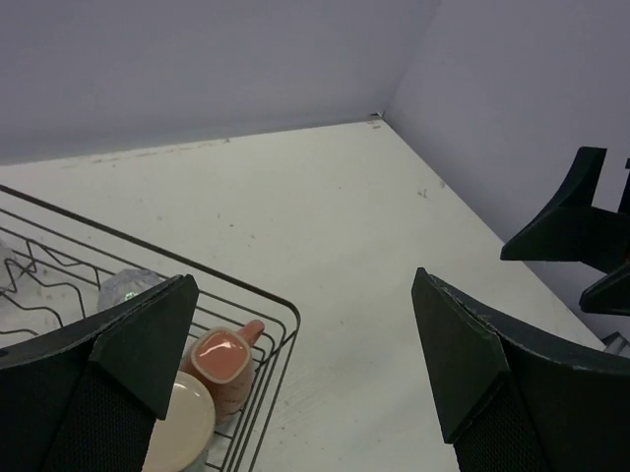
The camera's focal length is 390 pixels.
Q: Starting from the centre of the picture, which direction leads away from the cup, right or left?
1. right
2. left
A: 1.
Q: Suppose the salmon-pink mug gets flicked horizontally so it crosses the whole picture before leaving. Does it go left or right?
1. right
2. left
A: 1.
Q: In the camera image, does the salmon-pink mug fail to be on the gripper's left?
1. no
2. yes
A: 1.
